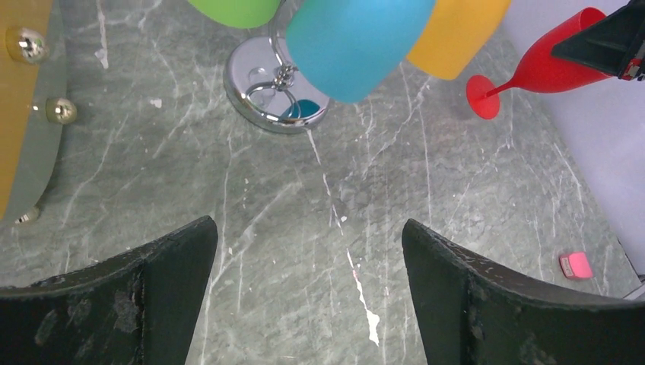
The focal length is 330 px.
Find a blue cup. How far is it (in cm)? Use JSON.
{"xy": [352, 37], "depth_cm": 20.5}
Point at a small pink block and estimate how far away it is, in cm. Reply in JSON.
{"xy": [574, 262], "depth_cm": 53.7}
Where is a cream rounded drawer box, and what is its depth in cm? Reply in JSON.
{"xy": [36, 108], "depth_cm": 24.6}
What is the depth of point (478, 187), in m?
0.536
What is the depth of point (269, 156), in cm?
40.5
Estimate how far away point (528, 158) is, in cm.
62.4
